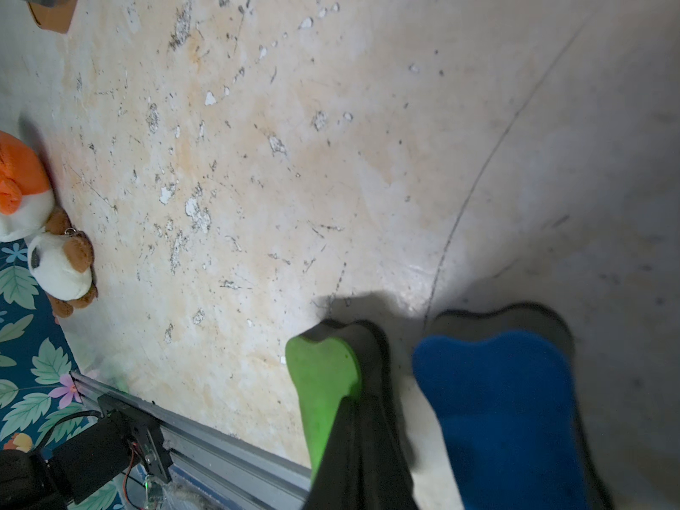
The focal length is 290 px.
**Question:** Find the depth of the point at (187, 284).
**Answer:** 19.2 centimetres

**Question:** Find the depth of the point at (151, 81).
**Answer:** 15.2 centimetres

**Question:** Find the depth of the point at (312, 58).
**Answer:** 9.4 centimetres

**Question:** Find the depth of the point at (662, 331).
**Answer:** 6.2 centimetres

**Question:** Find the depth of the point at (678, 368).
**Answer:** 6.2 centimetres

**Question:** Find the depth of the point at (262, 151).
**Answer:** 11.9 centimetres

